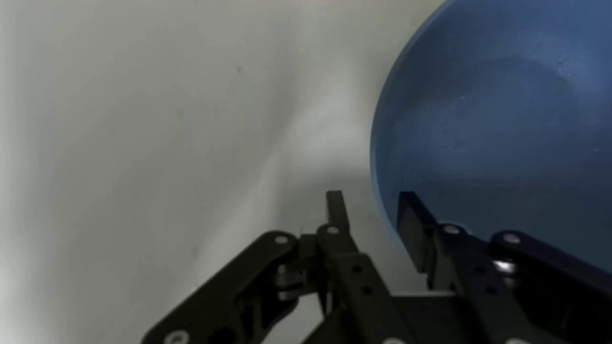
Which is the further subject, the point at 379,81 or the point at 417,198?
the point at 379,81

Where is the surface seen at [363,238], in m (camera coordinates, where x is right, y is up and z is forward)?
(0.039, -0.045, 0.246)

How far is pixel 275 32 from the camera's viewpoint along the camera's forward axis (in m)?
0.196

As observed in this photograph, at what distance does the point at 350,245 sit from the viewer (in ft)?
0.383

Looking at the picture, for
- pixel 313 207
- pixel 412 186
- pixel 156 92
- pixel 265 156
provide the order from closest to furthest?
pixel 156 92, pixel 412 186, pixel 265 156, pixel 313 207

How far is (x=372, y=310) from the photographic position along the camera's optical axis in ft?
0.259

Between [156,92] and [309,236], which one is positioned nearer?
[309,236]

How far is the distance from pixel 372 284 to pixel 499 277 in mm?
34

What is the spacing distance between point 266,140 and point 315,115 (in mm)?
43

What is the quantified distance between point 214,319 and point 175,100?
0.108 m

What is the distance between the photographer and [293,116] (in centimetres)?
22.6

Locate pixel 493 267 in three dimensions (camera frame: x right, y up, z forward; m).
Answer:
(0.052, -0.026, 0.098)

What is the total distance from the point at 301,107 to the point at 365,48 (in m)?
0.055

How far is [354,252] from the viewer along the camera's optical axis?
11.3 cm

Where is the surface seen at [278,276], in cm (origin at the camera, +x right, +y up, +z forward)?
(-1.0, -3.3, 11.3)

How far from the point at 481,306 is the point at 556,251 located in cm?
5.2

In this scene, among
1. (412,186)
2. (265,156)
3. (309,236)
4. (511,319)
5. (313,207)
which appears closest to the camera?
(511,319)

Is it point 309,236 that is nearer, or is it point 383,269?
point 309,236

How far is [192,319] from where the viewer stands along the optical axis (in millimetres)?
85

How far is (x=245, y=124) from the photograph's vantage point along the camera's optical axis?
185 millimetres

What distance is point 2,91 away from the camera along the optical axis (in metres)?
0.130

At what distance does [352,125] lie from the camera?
235 mm

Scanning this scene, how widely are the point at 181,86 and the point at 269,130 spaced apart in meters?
0.063
